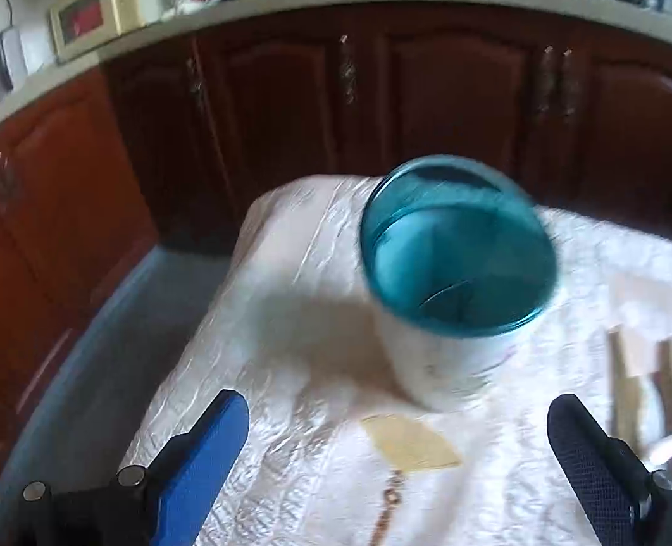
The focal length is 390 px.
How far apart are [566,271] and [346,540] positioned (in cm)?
29.2

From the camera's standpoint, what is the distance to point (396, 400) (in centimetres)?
27.3

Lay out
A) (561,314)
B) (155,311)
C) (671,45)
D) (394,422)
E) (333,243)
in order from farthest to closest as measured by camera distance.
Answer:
(155,311)
(671,45)
(333,243)
(561,314)
(394,422)

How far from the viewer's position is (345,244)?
14.71 inches

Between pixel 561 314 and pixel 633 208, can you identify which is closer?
pixel 561 314

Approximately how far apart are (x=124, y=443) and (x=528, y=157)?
46.71 inches

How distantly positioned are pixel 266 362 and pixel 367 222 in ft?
0.50

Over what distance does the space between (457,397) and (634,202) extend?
2.473 feet

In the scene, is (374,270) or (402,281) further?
(402,281)

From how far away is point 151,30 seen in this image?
77.6cm

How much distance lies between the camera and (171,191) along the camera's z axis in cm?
114.1

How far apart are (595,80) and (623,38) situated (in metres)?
0.11

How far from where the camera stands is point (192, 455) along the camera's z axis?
8.1cm

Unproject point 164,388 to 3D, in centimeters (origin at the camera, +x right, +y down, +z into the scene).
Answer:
(-15.2, 9.6, 30.8)

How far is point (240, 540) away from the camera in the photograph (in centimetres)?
20.6

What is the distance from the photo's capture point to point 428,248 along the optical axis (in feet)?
0.86

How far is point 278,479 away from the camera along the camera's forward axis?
0.777 ft

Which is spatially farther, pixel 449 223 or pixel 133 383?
pixel 133 383

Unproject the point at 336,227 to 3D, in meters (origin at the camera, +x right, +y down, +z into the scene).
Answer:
(0.000, -0.045, 0.386)

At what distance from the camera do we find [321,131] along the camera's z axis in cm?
85.6

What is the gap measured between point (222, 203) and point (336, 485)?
1.00 m

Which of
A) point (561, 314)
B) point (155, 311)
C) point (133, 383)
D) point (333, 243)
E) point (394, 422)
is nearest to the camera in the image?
point (394, 422)

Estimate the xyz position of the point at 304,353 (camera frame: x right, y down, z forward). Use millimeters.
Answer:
(-26, 65, 314)
